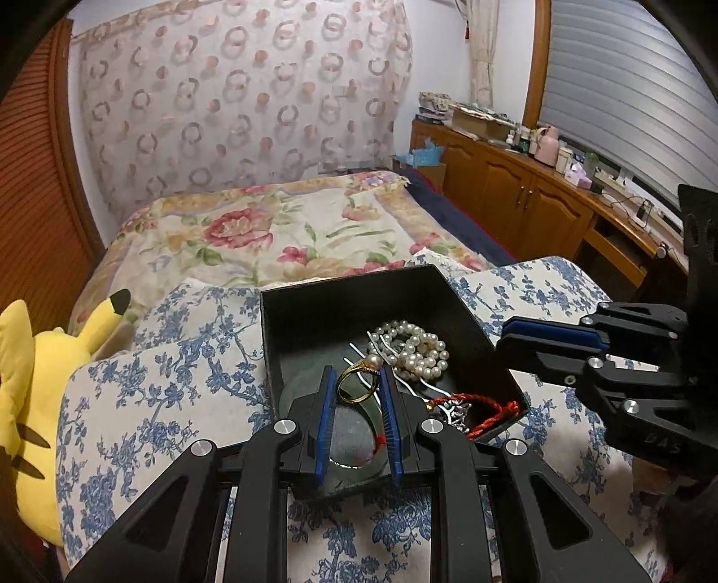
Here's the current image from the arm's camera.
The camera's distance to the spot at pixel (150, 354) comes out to 19.0 centimeters.
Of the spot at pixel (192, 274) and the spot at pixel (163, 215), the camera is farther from the spot at pixel (163, 215).
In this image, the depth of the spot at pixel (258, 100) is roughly 131.7 centimeters.
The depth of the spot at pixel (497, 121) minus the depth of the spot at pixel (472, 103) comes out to -28.2 centimeters.
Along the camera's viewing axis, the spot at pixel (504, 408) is 12.9 centimeters out.
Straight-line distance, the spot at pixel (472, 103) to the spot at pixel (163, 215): 206.4 centimeters.
